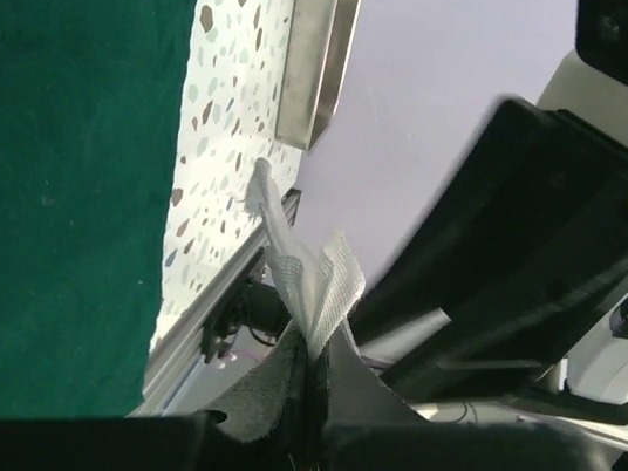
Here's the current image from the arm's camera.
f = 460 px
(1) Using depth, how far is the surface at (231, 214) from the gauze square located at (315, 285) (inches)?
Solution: 15.9 inches
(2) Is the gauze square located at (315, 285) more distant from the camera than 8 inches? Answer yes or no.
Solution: no
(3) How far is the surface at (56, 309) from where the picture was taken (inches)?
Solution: 9.6 inches
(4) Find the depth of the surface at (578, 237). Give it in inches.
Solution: 5.5 inches
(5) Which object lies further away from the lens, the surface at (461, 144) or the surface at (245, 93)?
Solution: the surface at (461, 144)
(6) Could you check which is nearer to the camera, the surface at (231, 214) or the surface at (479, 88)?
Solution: the surface at (231, 214)
